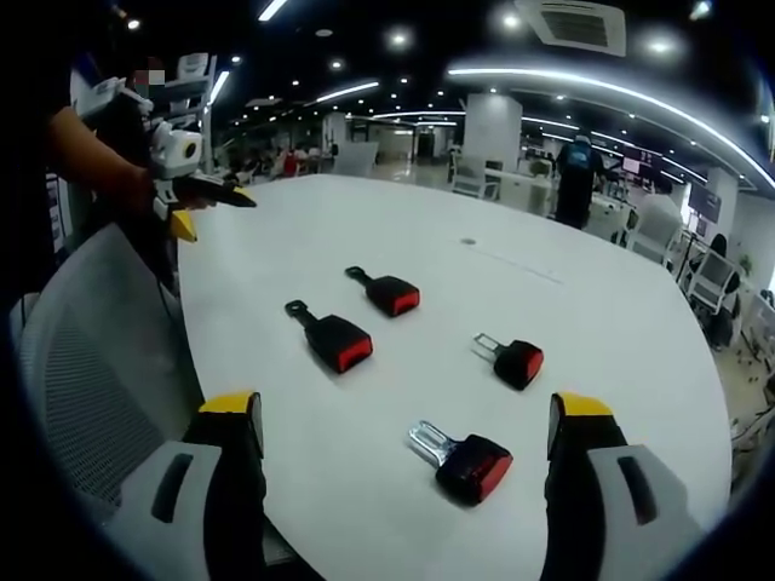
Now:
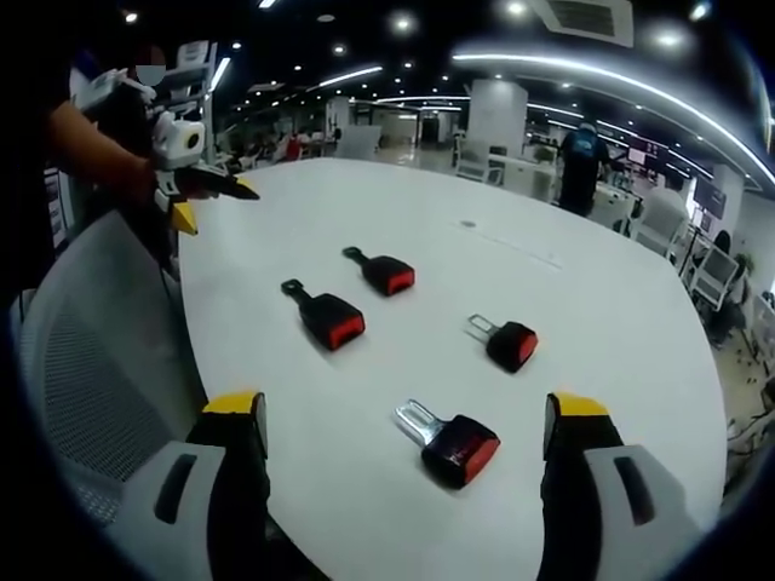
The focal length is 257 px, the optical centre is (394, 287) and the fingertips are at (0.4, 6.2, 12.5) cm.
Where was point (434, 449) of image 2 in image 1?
[448, 469]
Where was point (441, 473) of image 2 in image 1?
[455, 491]
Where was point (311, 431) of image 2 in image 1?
[321, 453]
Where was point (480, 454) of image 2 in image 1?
[494, 472]
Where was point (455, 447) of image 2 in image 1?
[470, 466]
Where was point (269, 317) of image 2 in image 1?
[273, 339]
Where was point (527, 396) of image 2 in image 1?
[535, 412]
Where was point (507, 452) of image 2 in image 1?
[518, 467]
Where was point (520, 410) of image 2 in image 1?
[528, 426]
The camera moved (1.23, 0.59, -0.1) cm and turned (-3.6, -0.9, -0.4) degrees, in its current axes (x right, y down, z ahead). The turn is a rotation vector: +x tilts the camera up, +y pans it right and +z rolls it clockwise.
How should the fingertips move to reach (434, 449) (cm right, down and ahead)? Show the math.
Same point in image 1: (448, 469)
Lens distortion: too large to triangulate
Depth ≈ 16.0 cm
Right of the camera ≈ 2.9 cm
Down from the camera ≈ 12.0 cm
From the fingertips = (right, down, depth) - fingertips = (2.9, 12.0, 16.0) - (0.4, 6.2, 12.5) = (2.5, 5.8, 3.5) cm
If I closed now, would that point be between the fingertips? no
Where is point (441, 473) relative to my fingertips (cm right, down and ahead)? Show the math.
Same point in image 1: (455, 491)
Lens distortion: too large to triangulate
Depth ≈ 15.7 cm
Right of the camera ≈ 3.6 cm
Down from the camera ≈ 14.4 cm
From the fingertips = (right, down, depth) - fingertips = (3.6, 14.4, 15.7) - (0.4, 6.2, 12.5) = (3.2, 8.2, 3.2) cm
If I closed now, would that point be between the fingertips? no
